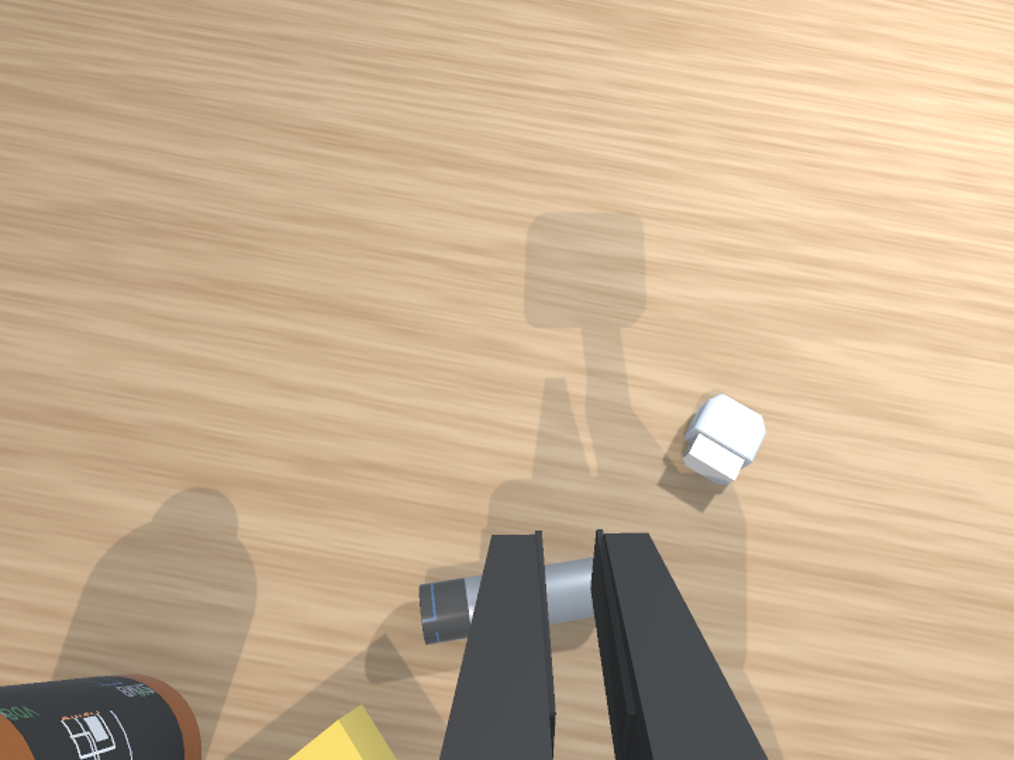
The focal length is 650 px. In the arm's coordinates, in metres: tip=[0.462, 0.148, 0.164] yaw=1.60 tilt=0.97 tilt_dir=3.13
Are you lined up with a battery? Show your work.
Battery: pixel (459, 596)
Where the gripper would land, going straight down: (510, 602)
Error right in the picture ~ -0.018 m
Error up in the picture ~ 0.002 m
Picture right, in the arm's axes = (cos(yaw), sin(yaw)) = (cos(1.60), sin(1.60)) = (-0.029, 1.000)
Picture up, in the arm's axes = (-sin(yaw), cos(yaw)) = (-1.000, -0.029)
Move = error right * picture right + error up * picture up = -0.018 * (-0.029, 1.000) + 0.002 * (-1.000, -0.029) = (-0.001, -0.018) m
Goal = tip + move = (0.462, 0.148) + (-0.001, -0.018) = (0.461, 0.130) m
Distance to move = sqrt((-0.001)**2 + (-0.018)**2) = 0.018 m
Lined up (within 0.02 m)? 0.018 < 0.02, so yes
